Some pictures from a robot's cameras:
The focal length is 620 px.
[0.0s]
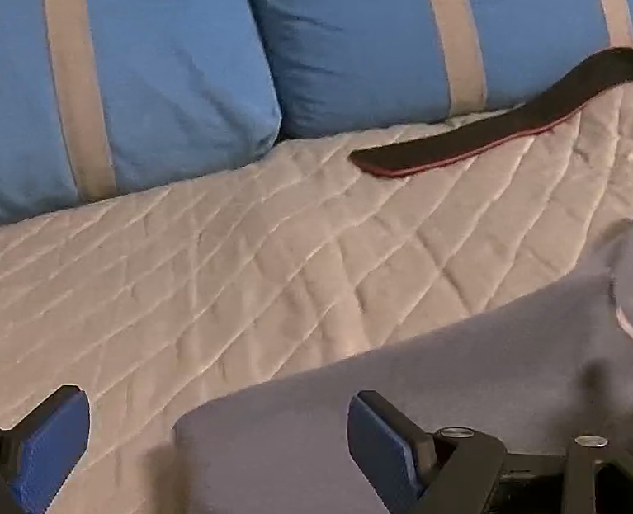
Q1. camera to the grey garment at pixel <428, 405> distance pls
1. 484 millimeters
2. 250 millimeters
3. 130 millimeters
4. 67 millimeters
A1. 2

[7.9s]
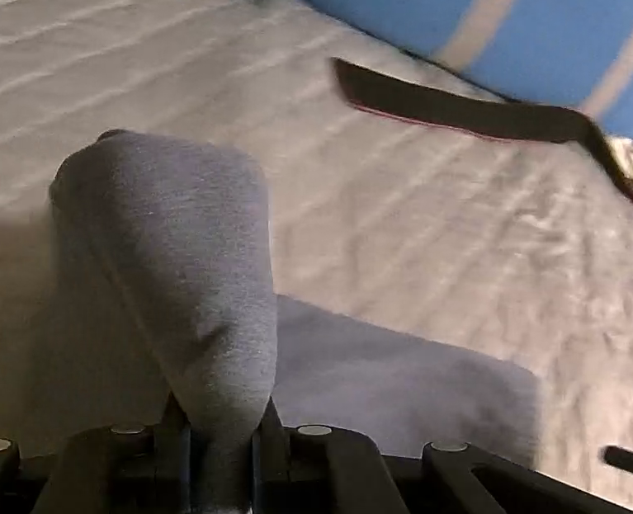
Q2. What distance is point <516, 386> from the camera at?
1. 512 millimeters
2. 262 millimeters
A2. 1

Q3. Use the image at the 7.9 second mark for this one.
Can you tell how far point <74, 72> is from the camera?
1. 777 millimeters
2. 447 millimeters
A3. 2

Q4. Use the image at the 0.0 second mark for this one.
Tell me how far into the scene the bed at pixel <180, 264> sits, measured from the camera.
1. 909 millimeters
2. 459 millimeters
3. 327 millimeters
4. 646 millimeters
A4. 2

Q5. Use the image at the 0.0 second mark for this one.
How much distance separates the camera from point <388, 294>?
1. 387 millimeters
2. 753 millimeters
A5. 1

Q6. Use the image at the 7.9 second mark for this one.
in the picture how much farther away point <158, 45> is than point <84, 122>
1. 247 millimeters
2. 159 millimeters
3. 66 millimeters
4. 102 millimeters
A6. 3

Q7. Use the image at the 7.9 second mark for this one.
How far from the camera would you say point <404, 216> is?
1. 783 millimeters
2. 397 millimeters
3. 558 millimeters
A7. 3

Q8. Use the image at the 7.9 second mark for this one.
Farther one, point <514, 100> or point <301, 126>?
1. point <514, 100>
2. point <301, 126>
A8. 1

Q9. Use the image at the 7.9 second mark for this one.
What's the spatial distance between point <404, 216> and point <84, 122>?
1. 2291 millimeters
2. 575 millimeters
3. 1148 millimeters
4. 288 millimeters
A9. 4

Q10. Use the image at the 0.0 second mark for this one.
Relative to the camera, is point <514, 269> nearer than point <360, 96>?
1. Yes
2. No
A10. 1

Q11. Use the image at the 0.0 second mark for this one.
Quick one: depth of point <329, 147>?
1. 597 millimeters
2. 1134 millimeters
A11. 1

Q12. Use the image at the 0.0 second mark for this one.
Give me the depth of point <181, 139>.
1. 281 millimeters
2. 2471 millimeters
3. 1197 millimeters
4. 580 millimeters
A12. 4

